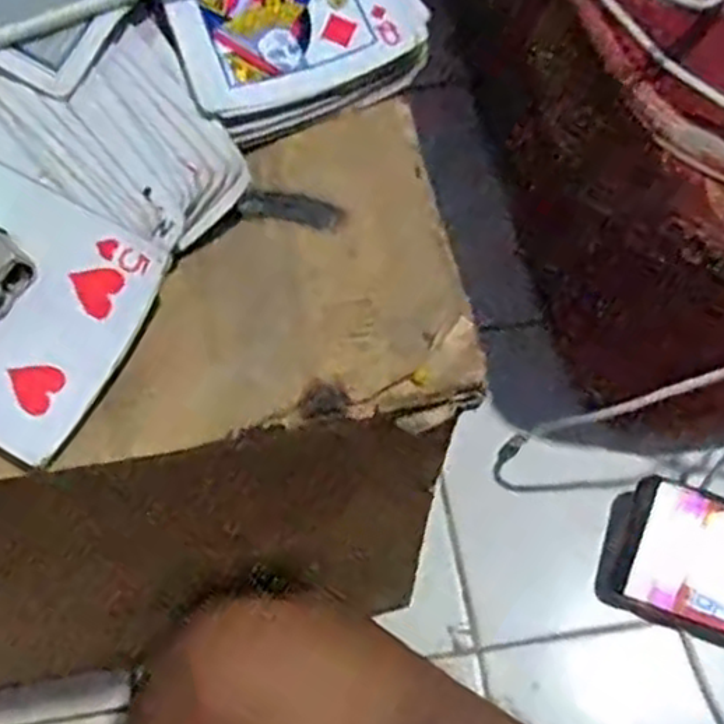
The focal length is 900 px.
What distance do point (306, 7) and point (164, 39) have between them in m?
0.041

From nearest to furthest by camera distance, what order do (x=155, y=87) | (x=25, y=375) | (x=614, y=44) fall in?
1. (x=25, y=375)
2. (x=155, y=87)
3. (x=614, y=44)

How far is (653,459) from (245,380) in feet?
1.323

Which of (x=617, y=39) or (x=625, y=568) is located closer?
(x=617, y=39)

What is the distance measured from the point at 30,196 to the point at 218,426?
0.080 meters

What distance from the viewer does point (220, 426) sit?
0.218 m

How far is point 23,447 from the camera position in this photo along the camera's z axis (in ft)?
0.701

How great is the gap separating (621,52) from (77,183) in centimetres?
28.5

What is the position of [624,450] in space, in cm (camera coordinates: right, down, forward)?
(16.1, 5.6, 56.7)

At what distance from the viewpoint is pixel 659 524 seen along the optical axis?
1.720ft

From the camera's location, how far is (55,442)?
0.698ft

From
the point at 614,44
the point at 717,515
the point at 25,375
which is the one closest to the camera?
the point at 25,375

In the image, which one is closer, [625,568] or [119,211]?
[119,211]

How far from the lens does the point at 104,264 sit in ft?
0.739

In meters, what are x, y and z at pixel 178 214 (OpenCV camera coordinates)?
(-0.047, -0.037, 0.231)

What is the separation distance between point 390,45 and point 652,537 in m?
0.368

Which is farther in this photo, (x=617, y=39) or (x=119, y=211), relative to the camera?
(x=617, y=39)

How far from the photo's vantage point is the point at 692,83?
1.342 feet

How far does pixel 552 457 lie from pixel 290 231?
1.193 feet

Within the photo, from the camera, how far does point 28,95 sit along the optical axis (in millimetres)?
248

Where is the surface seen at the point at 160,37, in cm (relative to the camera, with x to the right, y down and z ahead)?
(-5.7, -9.0, 25.7)

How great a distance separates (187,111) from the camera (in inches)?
9.67

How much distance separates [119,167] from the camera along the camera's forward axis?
238 millimetres
